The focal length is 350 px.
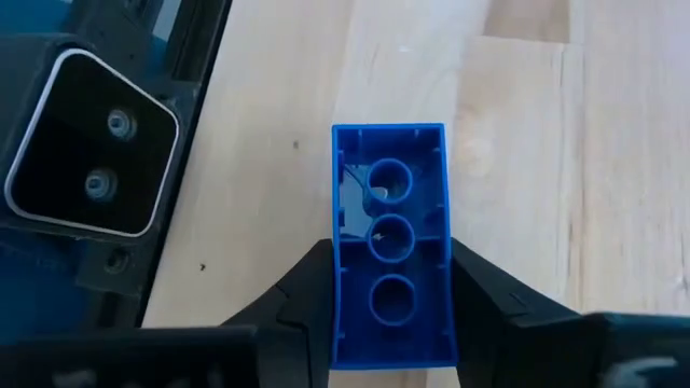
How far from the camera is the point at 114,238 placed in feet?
0.303

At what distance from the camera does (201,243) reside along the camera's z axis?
0.112 meters

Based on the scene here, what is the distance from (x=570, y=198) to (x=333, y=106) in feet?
0.262

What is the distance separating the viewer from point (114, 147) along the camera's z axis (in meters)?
0.089

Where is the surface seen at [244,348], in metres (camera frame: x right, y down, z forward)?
(-0.012, 0.017, 0.038)

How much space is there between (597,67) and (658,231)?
55mm

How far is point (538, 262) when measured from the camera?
101 millimetres

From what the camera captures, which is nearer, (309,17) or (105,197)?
(105,197)

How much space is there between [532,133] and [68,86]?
0.125 m

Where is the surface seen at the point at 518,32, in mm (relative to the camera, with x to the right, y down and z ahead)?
(57, -55, 119)

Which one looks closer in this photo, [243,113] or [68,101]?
[68,101]

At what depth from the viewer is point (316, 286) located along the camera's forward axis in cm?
7.6

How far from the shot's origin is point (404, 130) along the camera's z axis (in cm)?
9.3

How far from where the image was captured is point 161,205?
109 millimetres

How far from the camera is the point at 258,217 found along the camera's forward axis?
112 millimetres

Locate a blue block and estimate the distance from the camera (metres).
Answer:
(390,243), 0.093 metres

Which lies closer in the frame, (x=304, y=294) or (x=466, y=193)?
(x=304, y=294)

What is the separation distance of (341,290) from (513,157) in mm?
67
